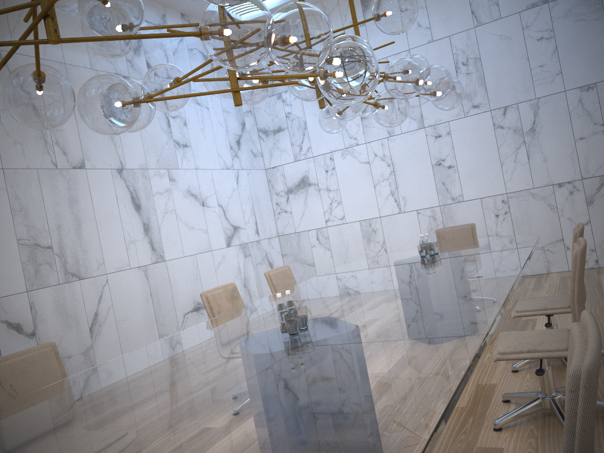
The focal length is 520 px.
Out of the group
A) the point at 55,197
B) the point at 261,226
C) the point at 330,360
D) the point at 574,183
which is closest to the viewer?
the point at 330,360

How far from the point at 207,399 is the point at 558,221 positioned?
690 cm

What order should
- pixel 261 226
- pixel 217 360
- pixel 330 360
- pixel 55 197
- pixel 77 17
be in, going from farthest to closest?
pixel 261 226 → pixel 77 17 → pixel 55 197 → pixel 217 360 → pixel 330 360

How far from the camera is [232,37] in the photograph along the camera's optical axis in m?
1.87

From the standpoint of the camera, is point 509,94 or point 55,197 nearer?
point 55,197

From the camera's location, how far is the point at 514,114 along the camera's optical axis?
7.59 m

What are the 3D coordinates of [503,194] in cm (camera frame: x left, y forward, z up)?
(-299, 777, 47)

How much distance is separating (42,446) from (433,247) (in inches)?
160

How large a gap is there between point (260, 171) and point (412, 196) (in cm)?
278

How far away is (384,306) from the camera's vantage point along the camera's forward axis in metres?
2.99

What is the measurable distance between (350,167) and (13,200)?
17.1ft

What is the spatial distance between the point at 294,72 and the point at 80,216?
451cm

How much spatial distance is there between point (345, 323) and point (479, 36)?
6.44m

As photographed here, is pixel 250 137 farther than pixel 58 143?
Yes

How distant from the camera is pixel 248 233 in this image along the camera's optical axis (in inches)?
346

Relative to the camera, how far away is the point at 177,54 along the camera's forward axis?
7.95m

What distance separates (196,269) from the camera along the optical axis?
7.50 metres

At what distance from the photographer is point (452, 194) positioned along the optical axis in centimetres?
811

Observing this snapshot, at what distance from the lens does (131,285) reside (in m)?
6.39

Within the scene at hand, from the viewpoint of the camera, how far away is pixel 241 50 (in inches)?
74.7

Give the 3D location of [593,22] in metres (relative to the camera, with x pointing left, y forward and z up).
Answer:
(-3.92, 7.04, 2.74)

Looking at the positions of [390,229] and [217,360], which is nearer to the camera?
[217,360]

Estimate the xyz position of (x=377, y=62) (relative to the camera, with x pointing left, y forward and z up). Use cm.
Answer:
(-33, 231, 72)
